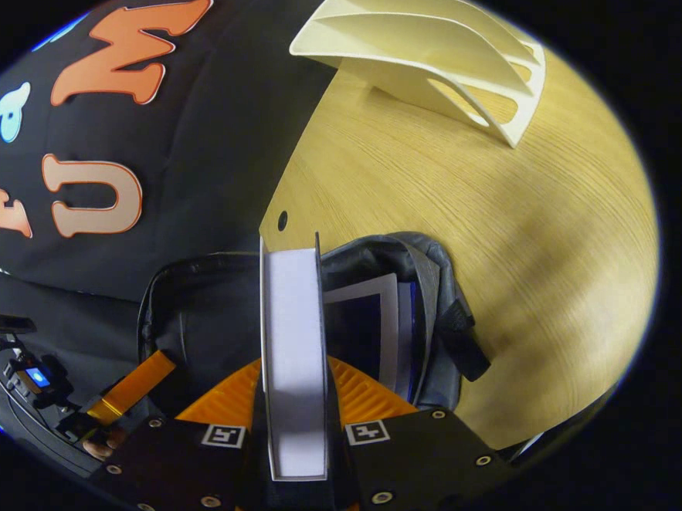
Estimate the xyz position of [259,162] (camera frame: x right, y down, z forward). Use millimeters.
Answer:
(-200, -279, 581)

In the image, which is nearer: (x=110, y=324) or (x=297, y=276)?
(x=297, y=276)

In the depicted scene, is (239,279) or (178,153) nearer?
(239,279)

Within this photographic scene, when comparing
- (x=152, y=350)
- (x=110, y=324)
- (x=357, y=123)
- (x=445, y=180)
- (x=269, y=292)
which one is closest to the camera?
(x=269, y=292)

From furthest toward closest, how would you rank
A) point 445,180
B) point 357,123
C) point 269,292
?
point 357,123
point 445,180
point 269,292

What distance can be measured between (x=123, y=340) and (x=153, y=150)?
2.404 feet

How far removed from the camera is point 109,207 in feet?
1.407

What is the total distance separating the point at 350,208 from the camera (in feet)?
1.315

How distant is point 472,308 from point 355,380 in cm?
16.1

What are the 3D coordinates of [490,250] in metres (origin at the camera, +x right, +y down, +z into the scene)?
(0.148, -0.006, 0.210)

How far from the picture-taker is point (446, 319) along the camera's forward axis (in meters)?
0.216

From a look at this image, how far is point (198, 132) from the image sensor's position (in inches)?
17.01

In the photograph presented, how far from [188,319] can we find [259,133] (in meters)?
0.523

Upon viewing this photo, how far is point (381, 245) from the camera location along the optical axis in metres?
0.265

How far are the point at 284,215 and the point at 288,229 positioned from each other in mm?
55

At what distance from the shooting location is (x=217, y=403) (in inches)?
3.28

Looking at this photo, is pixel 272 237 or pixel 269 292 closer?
pixel 269 292

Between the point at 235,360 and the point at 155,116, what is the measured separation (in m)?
0.564

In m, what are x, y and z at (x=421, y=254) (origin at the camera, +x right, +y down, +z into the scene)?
(0.077, -0.001, 0.228)

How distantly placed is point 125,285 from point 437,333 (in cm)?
98.9

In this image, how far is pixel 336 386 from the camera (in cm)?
11.1

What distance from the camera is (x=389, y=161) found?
0.331 meters

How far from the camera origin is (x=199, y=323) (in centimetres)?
20.1
